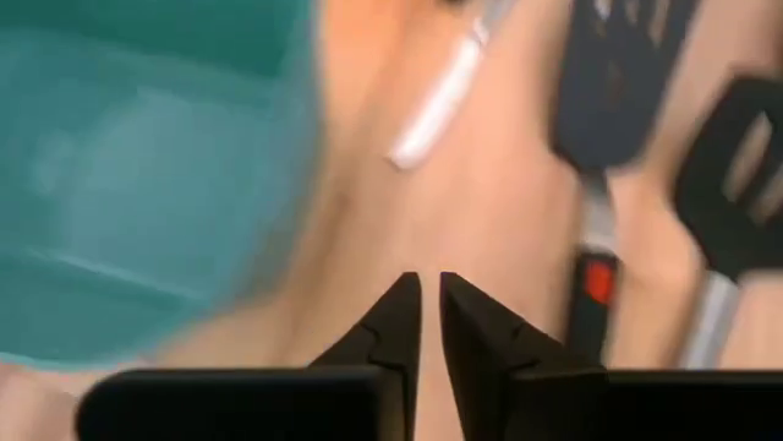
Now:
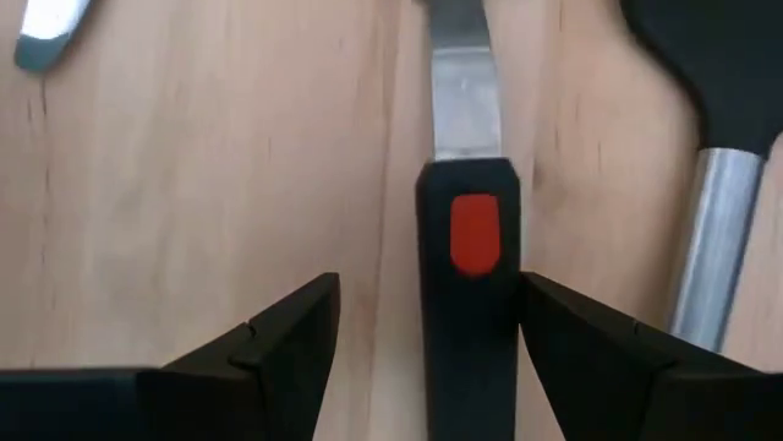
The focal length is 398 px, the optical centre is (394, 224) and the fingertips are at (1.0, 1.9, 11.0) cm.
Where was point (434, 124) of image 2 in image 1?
[582, 232]
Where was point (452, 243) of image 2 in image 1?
[587, 283]
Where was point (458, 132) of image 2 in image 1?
[595, 237]
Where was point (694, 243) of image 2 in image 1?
[699, 315]
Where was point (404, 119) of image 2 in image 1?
[560, 230]
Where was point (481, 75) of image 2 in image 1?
[606, 216]
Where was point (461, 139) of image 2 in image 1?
[596, 240]
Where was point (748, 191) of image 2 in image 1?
[727, 296]
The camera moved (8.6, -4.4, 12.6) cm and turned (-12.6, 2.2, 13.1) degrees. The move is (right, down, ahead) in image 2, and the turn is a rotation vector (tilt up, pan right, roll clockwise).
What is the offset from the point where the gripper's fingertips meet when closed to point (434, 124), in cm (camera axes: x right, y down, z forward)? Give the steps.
Match in image 1: (582, 232)
Lens distortion: small
Without the rotation = (582, 232) rotated by (12.6, -2.2, -13.1) degrees = (556, 103)
Shift in x = 556 - 434 = 122 px
Pixels from centre = 556 - 394 = 162 px
Depth = (focal length * move right - pixels from centre * move ahead) / shift = (398 * 8.6 - 162 * 12.6) / 122 = (3422.8 - 2041.2) / 122 = 1381.6 / 122 = 11.3 cm
Right of the camera = (x - centre x) * depth / focal length = (434 - 394) * 11.3 / 398 = 1.1 cm
Down from the camera = (y - centre y) * depth / focal length = (124 - 224) * 11.3 / 398 = -2.8 cm
Offset = (right, down, depth) - fingertips = (1.1, -2.8, 11.3) - (1.0, 1.9, 11.0) = (0.1, -4.7, 0.3) cm
If I closed now, would that point be between the fingertips? no
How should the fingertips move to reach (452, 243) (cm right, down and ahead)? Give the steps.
Match in image 1: (587, 283)
Lens distortion: small
Without the rotation = (587, 283) rotated by (12.6, -2.2, -13.1) degrees = (567, 153)
Shift in x = 567 - 452 = 115 px
Pixels from centre = 567 - 394 = 173 px
Depth = (focal length * move right - pixels from centre * move ahead) / shift = (398 * 8.6 - 173 * 12.6) / 115 = (3422.8 - 2179.8) / 115 = 1243 / 115 = 10.8 cm
Right of the camera = (x - centre x) * depth / focal length = (452 - 394) * 10.8 / 398 = 1.6 cm
Down from the camera = (y - centre y) * depth / focal length = (243 - 224) * 10.8 / 398 = 0.5 cm
Offset = (right, down, depth) - fingertips = (1.6, 0.5, 10.8) - (1.0, 1.9, 11.0) = (0.6, -1.4, -0.2) cm
If I closed now, would that point be between the fingertips? maybe
